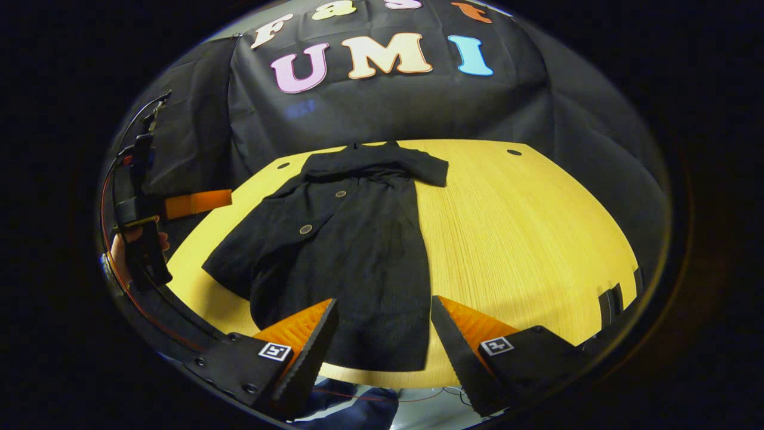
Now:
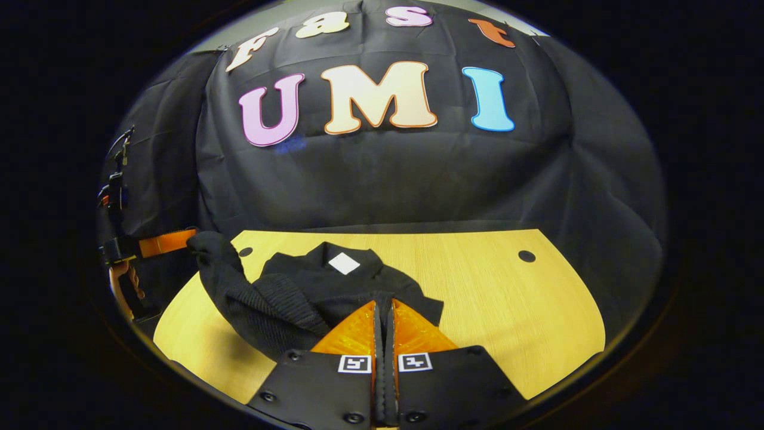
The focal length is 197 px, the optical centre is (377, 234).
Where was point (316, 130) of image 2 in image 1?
[340, 78]
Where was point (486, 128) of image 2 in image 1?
[470, 72]
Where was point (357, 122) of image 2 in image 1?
[373, 70]
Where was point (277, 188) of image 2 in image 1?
[309, 121]
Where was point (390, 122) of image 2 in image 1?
[397, 70]
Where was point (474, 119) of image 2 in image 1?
[460, 67]
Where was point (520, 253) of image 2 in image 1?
[508, 150]
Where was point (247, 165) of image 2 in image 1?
[280, 108]
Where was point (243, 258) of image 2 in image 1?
[282, 169]
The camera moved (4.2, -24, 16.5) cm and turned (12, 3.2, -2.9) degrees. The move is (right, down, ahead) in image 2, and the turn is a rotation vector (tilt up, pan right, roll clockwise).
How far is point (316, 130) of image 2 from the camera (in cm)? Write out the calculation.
Same point in image 1: (340, 78)
Lens distortion: too large to triangulate
Depth ≈ 52.1 cm
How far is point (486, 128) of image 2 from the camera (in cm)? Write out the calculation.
Same point in image 1: (470, 72)
Lens distortion: too large to triangulate
Depth ≈ 48.0 cm
